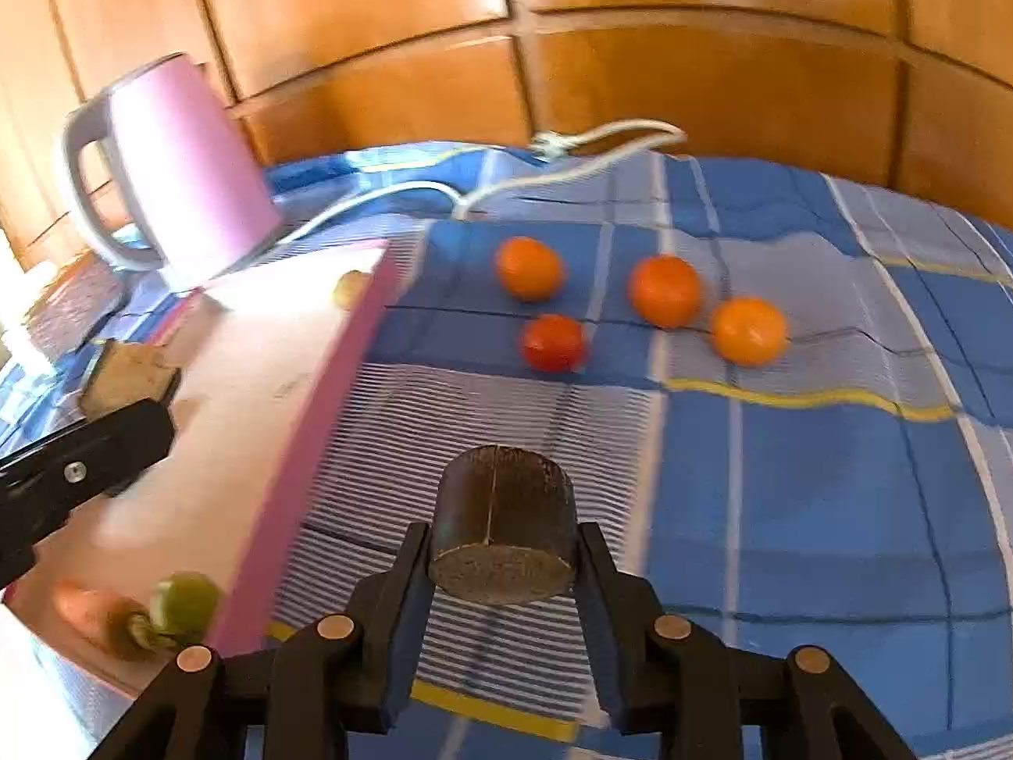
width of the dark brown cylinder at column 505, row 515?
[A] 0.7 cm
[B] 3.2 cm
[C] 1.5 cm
[B] 3.2 cm
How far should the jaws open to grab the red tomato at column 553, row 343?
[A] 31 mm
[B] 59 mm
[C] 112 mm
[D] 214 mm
[A] 31 mm
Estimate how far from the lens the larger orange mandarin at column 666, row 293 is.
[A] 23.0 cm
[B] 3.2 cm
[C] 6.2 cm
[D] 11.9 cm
[A] 23.0 cm
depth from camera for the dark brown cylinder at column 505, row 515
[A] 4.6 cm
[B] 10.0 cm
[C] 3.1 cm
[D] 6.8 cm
[B] 10.0 cm
